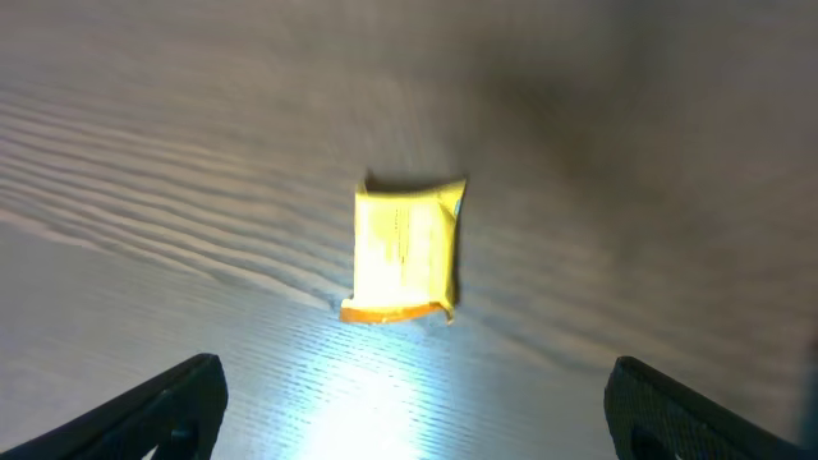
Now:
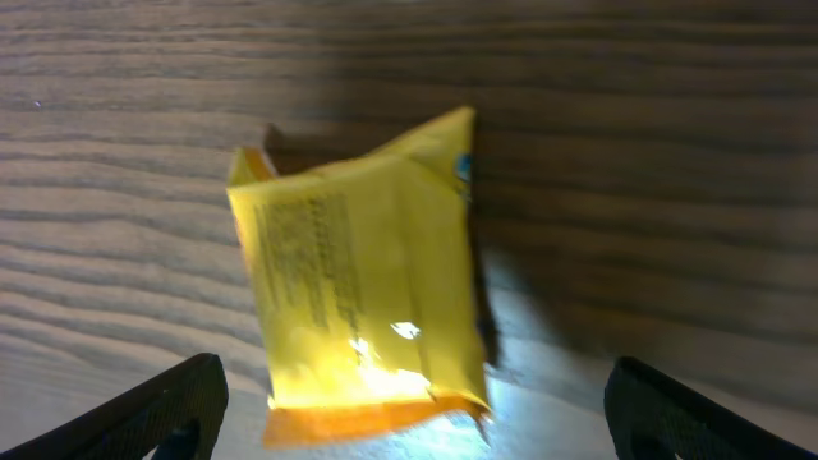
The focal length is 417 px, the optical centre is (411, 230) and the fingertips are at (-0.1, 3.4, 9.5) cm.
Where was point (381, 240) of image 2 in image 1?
[422, 231]
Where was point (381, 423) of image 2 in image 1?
[400, 316]
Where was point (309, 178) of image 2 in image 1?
[397, 199]
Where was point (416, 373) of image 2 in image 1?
[425, 292]
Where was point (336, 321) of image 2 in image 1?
[396, 262]
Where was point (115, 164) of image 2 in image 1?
[280, 175]
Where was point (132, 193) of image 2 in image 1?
[284, 191]
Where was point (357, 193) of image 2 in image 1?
[415, 209]
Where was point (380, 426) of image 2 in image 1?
[399, 317]
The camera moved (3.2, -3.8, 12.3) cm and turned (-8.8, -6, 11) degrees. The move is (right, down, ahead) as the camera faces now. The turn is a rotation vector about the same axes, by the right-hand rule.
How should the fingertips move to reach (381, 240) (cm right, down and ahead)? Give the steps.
Same point in image 1: (422, 231)
Lens distortion: small
Corrected for the turn = (422, 231) rotated by (8.8, 6, -11) degrees = (460, 160)
Shift in y = 160 - 240 = -80 px
Pixels from centre = 160 - 230 = -70 px
Depth = (focal length · move down - pixels from centre · move ahead) / shift = (417 · (-3.8) - (-70) · 12.3) / (-80) = (-1584.6 - (-861)) / (-80) = -723.6 / (-80) = 9.0 cm
Right of the camera = (x - centre x) · depth / focal length = (381 - 411) · 9.0 / 417 = -0.6 cm
Down from the camera = (y - centre y) · depth / focal length = (240 - 230) · 9.0 / 417 = 0.2 cm
Offset = (right, down, depth) - fingertips = (-0.6, 0.2, 9.0) - (-0.1, 3.4, 9.5) = (-0.5, -3.2, -0.5) cm
Between the fingers? no
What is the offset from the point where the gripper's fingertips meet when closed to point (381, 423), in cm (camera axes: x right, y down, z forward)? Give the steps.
Same point in image 1: (400, 316)
Lens distortion: small
Corrected for the turn = (400, 316) rotated by (8.8, 6, -11) degrees = (454, 248)
Shift in y = 248 - 423 = -175 px
Pixels from centre = 248 - 230 = 18 px
Depth = (focal length · move down - pixels from centre · move ahead) / shift = (417 · (-3.8) - 18 · 12.3) / (-175) = (-1584.6 - 221.4) / (-175) = -1806 / (-175) = 10.3 cm
Right of the camera = (x - centre x) · depth / focal length = (381 - 411) · 10.3 / 417 = -0.7 cm
Down from the camera = (y - centre y) · depth / focal length = (423 - 230) · 10.3 / 417 = 4.8 cm
Offset = (right, down, depth) - fingertips = (-0.7, 4.8, 10.3) - (-0.1, 3.4, 9.5) = (-0.6, 1.4, 0.8) cm
Between the fingers? maybe
